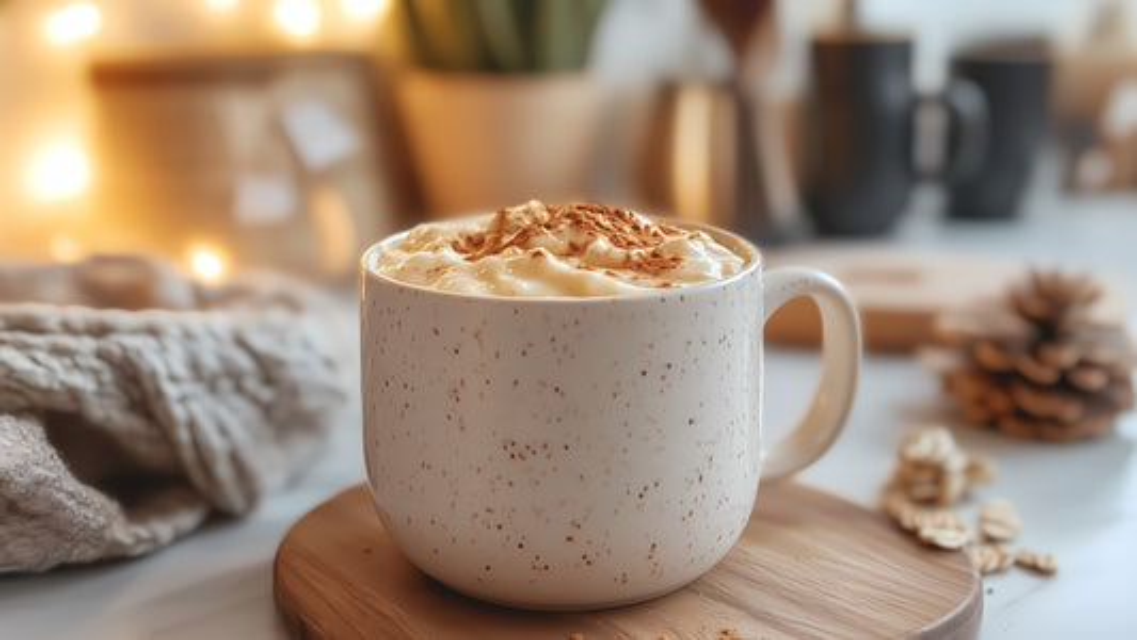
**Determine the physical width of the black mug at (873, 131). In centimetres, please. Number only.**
9.8

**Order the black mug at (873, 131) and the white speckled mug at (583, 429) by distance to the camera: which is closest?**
white speckled mug

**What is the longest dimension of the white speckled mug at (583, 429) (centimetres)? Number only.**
12.5

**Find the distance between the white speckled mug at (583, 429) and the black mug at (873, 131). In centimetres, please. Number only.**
45.7

